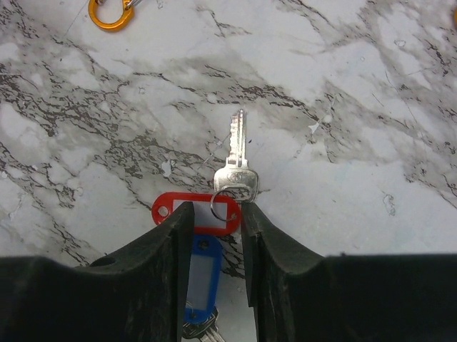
Question: In centimetres, how far is the orange carabiner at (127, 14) from the fingertips along x, y and z, given camera axes x right, y down, z forward? Positive values mean it lies in that axis's positive direction from the fingertips.
Answer: (-5.0, -10.6, 0.5)

